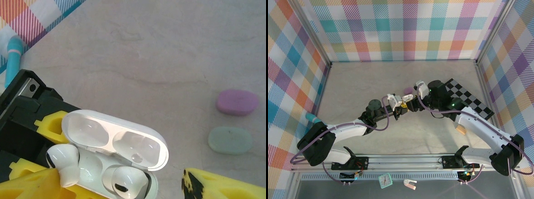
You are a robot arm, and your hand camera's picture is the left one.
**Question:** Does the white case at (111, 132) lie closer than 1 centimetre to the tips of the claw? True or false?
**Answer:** false

